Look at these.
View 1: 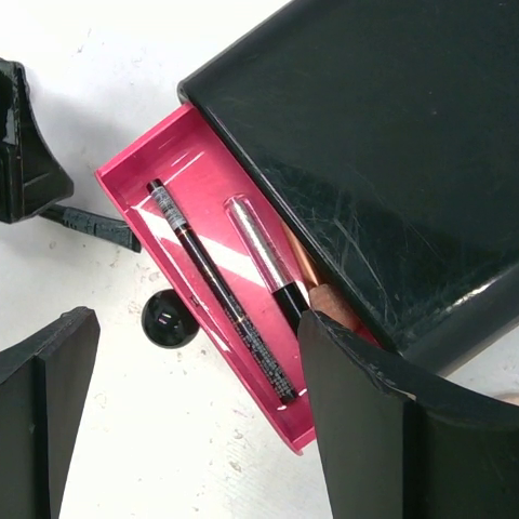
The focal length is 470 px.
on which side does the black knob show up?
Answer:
Left
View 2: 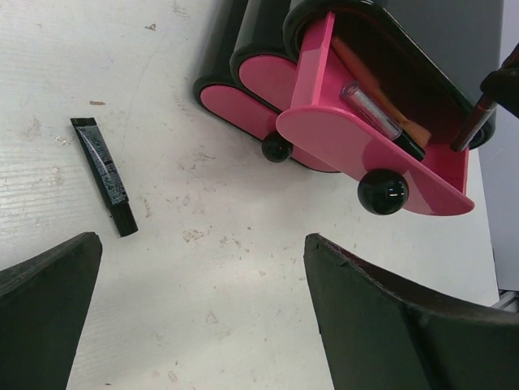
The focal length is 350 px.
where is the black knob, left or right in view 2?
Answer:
Right
